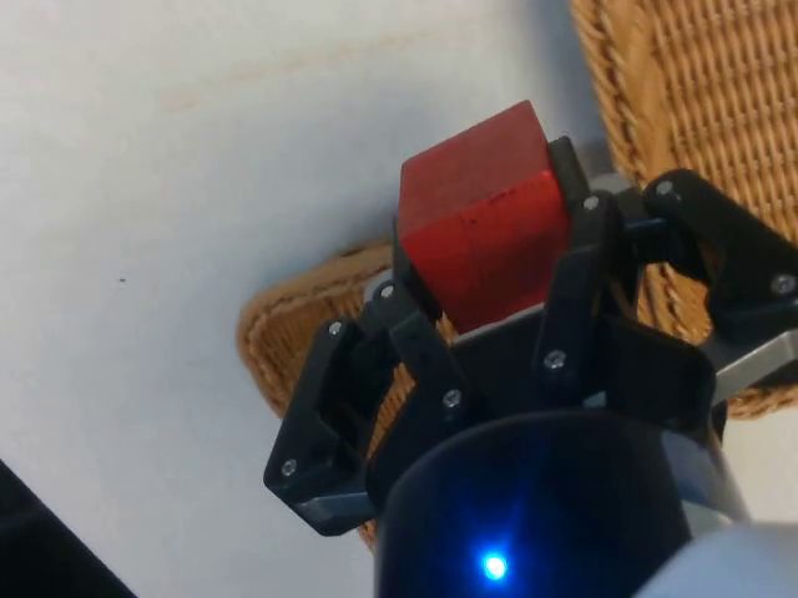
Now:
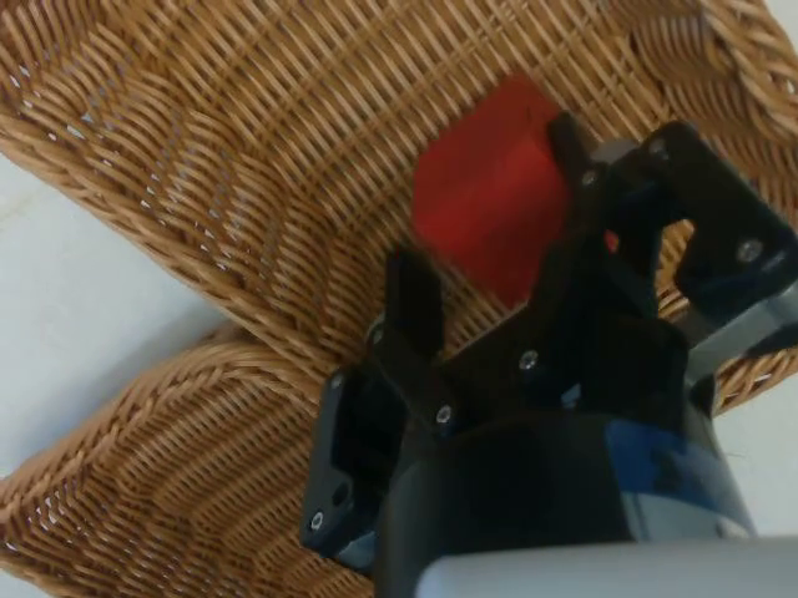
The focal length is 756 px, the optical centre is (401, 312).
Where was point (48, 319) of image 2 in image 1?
[360, 147]
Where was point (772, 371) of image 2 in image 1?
out of view
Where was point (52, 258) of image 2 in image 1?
[404, 93]
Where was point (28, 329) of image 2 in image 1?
[336, 151]
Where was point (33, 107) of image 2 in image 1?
out of view
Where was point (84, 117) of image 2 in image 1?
out of view
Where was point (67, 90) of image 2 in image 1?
out of view
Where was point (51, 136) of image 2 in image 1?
out of view
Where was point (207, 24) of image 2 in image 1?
out of view
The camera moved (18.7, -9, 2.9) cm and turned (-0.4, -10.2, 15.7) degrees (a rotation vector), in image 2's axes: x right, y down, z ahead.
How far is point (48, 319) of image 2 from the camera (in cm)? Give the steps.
Same point in image 1: (360, 147)
Lens distortion: small
With the camera's turn undone = (360, 147) rotated by (0.4, 10.2, -15.7) degrees = (449, 140)
Shift in x = 449 − 48 = 401 px
Pixels from centre = 449 − 401 = 48 px
Depth = (focal length × move right − pixels from centre × move ahead) ÷ shift = (756 × 18.7 − 48 × 2.9) ÷ 401 = (14137.2 − 139.2) ÷ 401 = 13998 ÷ 401 = 34.9 cm
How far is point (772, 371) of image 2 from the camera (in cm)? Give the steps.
Same point in image 1: out of view, so can't triangulate
Estimated depth ≈ 29.2 cm
